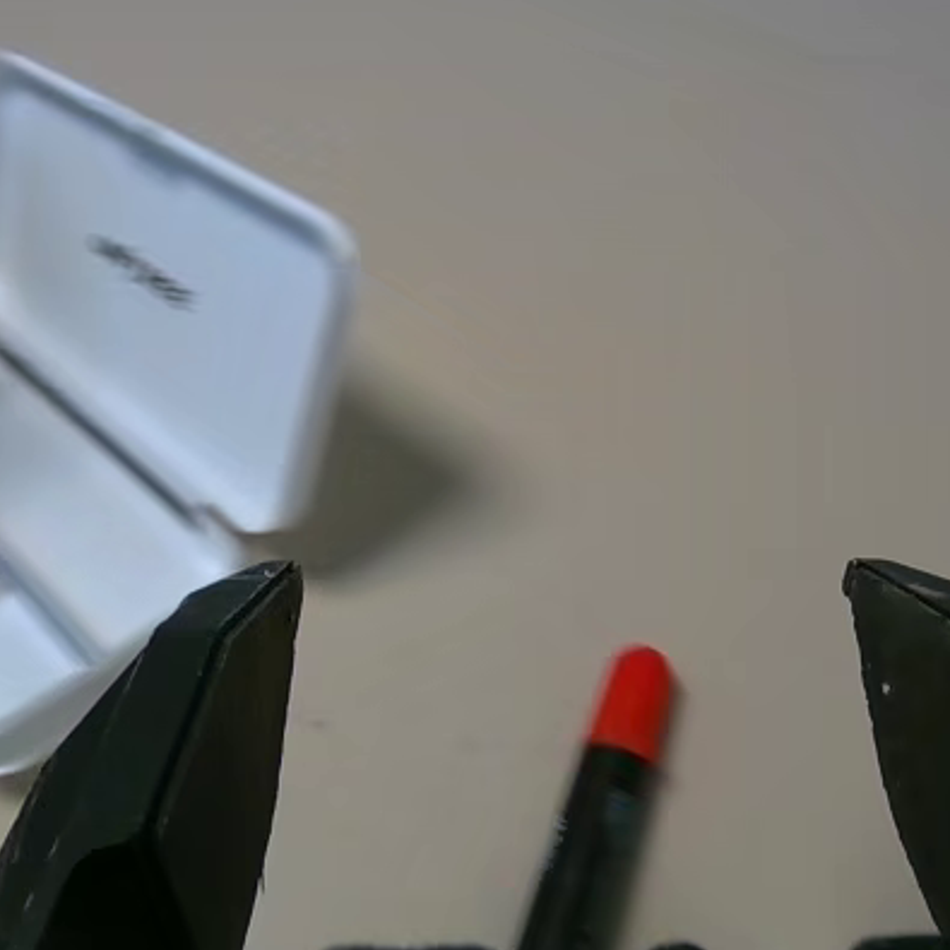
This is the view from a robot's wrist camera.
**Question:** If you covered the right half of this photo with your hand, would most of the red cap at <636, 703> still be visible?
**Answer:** no

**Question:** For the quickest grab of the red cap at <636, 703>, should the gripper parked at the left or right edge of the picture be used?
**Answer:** right

